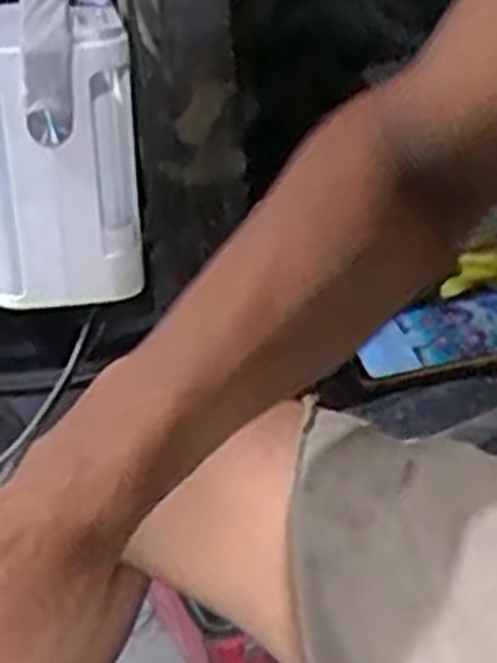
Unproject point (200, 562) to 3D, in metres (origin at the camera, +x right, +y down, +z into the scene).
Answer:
(-0.024, 0.118, 0.499)

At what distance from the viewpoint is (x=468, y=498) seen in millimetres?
474

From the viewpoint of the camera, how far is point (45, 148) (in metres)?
0.576

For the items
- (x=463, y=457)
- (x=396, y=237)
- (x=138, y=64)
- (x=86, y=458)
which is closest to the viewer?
(x=86, y=458)

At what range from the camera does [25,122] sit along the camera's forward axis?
56.3 cm

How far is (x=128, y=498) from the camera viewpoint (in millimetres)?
363

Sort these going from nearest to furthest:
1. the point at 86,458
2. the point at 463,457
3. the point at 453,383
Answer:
the point at 86,458 < the point at 463,457 < the point at 453,383

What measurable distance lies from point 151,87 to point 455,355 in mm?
303

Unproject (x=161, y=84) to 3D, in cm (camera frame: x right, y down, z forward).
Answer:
(-5.5, -15.6, 62.8)

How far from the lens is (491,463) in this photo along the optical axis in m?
0.497

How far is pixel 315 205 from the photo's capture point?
43.4 centimetres

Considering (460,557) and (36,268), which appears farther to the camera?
(36,268)

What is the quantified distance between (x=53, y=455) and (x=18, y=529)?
0.110 feet

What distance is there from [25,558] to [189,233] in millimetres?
419

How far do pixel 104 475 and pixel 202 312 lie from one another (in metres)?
0.090

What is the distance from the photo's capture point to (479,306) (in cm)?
77.9

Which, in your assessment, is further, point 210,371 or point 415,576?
point 415,576

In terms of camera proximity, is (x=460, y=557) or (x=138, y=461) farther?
(x=460, y=557)

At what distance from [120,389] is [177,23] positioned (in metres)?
0.313

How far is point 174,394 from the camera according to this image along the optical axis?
386 mm

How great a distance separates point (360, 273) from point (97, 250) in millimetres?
238

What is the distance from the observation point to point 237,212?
732 millimetres

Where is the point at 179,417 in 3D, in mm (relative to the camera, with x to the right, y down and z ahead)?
(-27, 33, 381)
